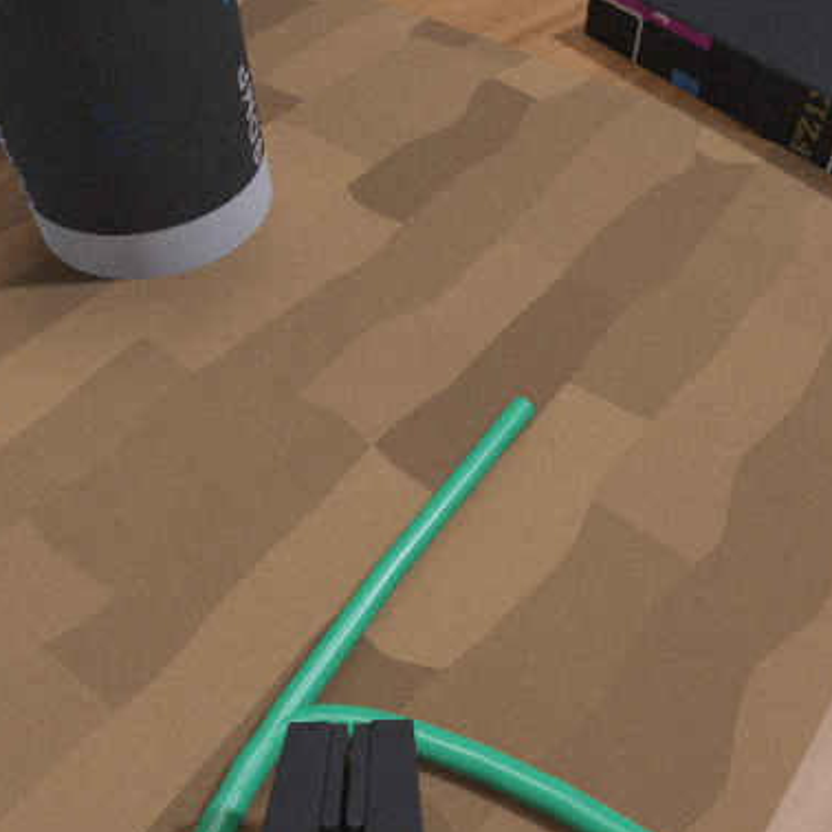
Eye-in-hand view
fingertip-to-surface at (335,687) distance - 3.5 cm
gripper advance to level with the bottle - 10.0 cm
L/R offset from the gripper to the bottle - Left by 5.8 cm
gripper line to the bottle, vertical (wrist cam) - Up by 10.7 cm
